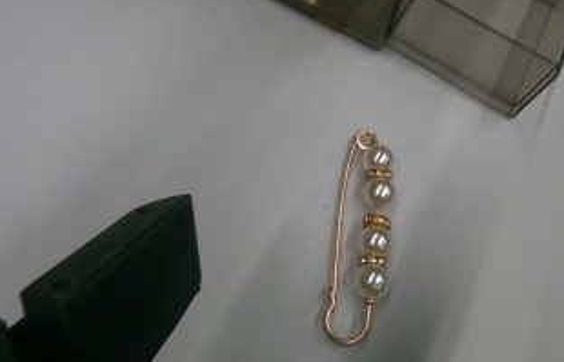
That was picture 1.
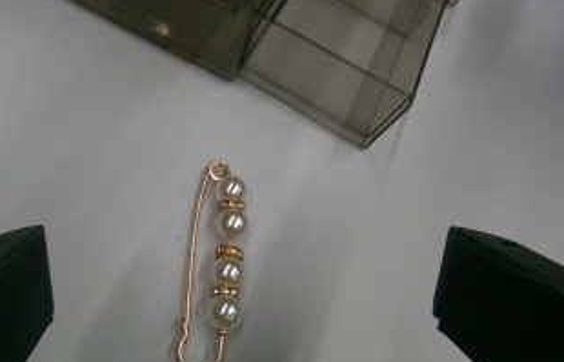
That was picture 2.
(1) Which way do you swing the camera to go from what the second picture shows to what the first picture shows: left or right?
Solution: left
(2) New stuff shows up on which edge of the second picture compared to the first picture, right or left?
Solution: right
